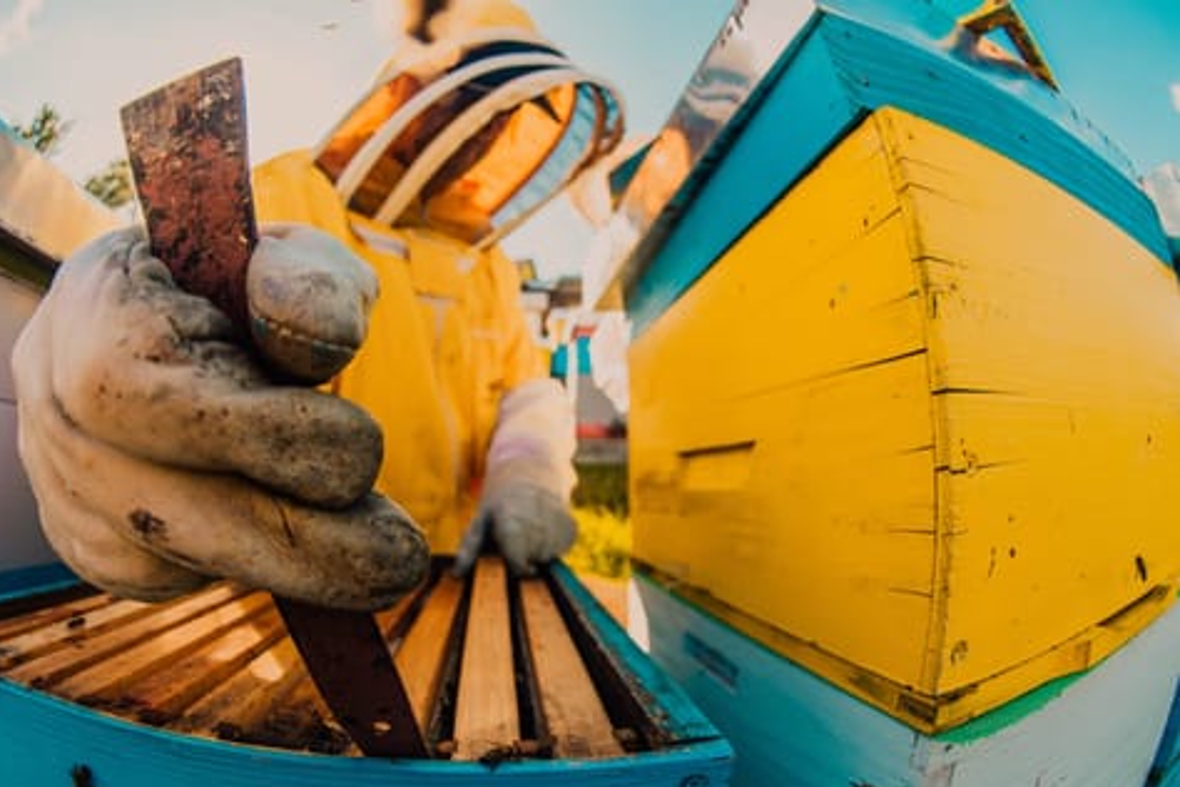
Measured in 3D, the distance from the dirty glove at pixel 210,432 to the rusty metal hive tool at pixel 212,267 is 2 inches.
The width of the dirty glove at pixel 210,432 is 5 inches.
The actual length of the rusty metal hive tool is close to 9 inches.
